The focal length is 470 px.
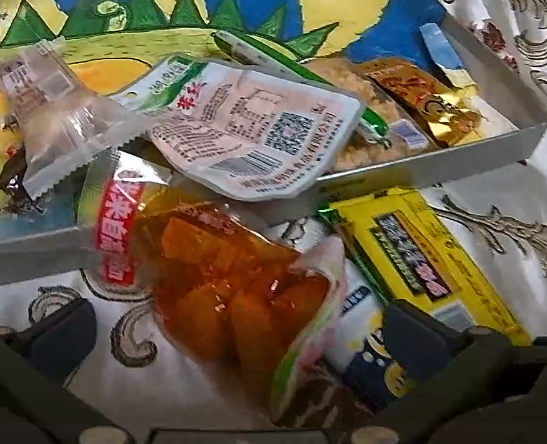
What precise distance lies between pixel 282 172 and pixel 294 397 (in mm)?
99

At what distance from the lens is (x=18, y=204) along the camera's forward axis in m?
0.178

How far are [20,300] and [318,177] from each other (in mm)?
146

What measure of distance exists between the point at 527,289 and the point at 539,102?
13.7 centimetres

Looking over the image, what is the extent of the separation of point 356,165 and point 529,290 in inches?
4.57

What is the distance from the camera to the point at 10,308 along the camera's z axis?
0.182m

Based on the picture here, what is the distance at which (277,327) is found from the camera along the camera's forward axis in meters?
0.157

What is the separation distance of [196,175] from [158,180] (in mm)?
22

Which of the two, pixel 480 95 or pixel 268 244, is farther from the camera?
pixel 480 95

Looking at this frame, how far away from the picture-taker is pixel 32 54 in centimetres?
23.9

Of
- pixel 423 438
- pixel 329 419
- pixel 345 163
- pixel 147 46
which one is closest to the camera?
pixel 423 438

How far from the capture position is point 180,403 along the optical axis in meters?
0.162

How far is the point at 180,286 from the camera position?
0.177 m

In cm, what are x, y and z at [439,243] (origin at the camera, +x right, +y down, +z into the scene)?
(7.9, 1.1, 21.1)

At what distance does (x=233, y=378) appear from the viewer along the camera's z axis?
0.169m

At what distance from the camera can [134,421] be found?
15.4 centimetres

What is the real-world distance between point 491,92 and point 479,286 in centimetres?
18.3

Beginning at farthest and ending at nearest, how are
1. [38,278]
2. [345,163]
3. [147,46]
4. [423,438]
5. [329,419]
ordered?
[147,46] → [345,163] → [38,278] → [329,419] → [423,438]

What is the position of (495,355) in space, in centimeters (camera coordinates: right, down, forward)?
(4.8, 2.9, 8.9)

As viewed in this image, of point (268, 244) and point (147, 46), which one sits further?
point (147, 46)

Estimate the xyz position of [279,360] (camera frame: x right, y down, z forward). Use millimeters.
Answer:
(2, 46, 148)

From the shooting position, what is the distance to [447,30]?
0.336m

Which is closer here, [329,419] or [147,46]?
[329,419]
